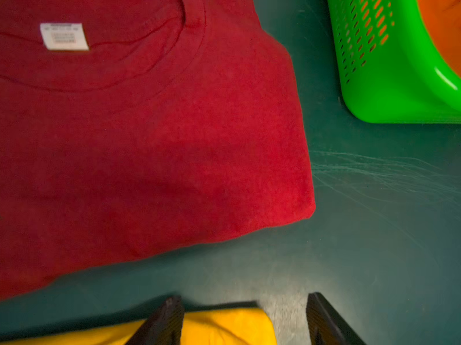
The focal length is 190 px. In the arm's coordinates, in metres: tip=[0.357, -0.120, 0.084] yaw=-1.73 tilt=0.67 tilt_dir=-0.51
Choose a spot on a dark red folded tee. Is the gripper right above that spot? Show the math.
Dark red folded tee: pixel (140, 143)
Where the gripper would land: (225, 254)
Gap right in the image ≈ -0.069 m
Gap up in the image ≈ 0.083 m
Image right, in the arm's axes = (cos(yaw), sin(yaw)) = (cos(-1.73), sin(-1.73)) = (-0.159, -0.987)
Image up, in the arm's axes = (-sin(yaw), cos(yaw)) = (0.987, -0.159)
Move = gap right × image right + gap up × image up = -0.069 × (-0.159, -0.987) + 0.083 × (0.987, -0.159) = (0.093, 0.055) m
Goal = tip + move = (0.357, -0.120) + (0.093, 0.055) = (0.450, -0.065) m
Distance to move = √(0.093² + 0.055²) = 0.108 m
Lined up (within 0.02 m)? 0.108 ≥ 0.02, so no
